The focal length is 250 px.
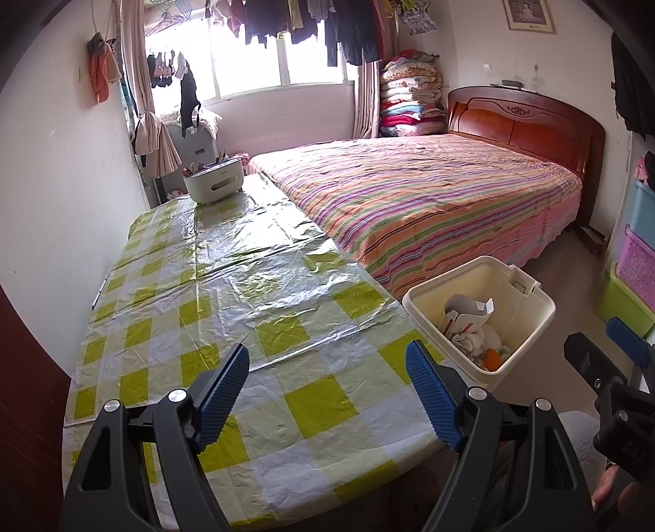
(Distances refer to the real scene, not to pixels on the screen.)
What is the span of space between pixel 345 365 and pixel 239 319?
0.161 meters

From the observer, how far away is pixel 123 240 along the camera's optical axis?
2.970 feet

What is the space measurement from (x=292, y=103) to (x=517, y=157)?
2335 mm

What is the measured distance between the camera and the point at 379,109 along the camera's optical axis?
2405 mm

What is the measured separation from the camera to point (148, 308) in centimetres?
36.1

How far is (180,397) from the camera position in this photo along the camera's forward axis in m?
0.068

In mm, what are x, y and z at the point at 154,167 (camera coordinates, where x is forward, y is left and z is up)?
(1387, 1270, 812)

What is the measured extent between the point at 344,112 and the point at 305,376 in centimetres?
317.1

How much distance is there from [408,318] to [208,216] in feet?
2.075

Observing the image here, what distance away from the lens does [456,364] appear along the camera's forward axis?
0.235 metres

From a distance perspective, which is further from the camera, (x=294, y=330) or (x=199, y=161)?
(x=199, y=161)

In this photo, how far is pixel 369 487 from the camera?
0.504ft

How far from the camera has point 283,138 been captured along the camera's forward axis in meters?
2.509

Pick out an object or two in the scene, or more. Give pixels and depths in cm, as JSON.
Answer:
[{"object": "striped bed", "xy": [430, 197], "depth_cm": 59.0}, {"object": "table", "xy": [172, 295], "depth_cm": 38.6}, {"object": "bin", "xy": [532, 295], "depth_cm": 30.2}, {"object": "white caddy", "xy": [213, 184], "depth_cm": 72.2}]

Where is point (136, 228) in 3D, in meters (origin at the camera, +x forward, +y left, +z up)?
(0.734, 0.720, 0.188)

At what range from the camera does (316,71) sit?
2.207 metres

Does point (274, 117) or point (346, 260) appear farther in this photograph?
point (274, 117)

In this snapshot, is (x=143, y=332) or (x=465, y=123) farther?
(x=465, y=123)
